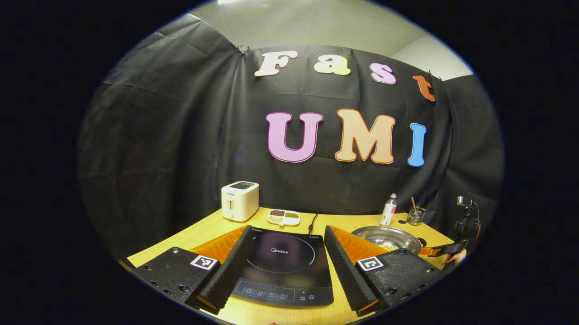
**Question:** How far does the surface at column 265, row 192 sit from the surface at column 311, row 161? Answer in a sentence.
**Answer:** In the real scene, the surface at column 311, row 161 and the surface at column 265, row 192 are separated by 311 mm, point to point.

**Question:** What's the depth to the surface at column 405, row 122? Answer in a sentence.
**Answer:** From where the picture was taken, the surface at column 405, row 122 is about 578 mm away.

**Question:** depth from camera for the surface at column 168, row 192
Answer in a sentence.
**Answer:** Along the camera's viewing axis, the surface at column 168, row 192 is 447 mm out.

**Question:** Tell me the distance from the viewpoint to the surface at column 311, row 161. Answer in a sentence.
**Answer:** The z-distance from the camera to the surface at column 311, row 161 is 687 mm.

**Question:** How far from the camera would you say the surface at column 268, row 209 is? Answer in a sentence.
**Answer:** The surface at column 268, row 209 appears at a camera distance of 749 mm.

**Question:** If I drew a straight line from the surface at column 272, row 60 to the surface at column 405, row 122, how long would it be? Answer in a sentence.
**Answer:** distance from the surface at column 272, row 60 to the surface at column 405, row 122 is roughly 909 mm

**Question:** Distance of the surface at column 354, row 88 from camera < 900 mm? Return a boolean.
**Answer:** true

